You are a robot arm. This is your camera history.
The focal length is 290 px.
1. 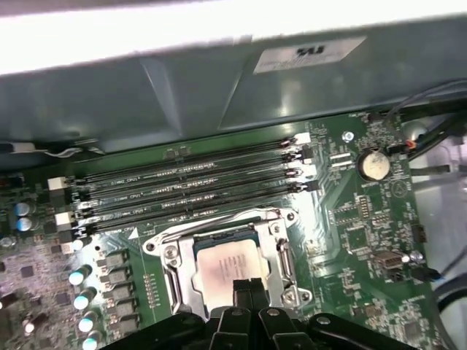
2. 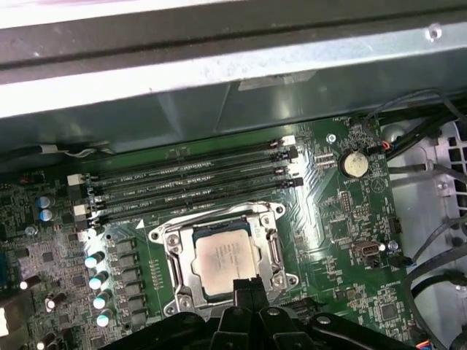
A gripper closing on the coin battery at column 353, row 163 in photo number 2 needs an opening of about one inch.
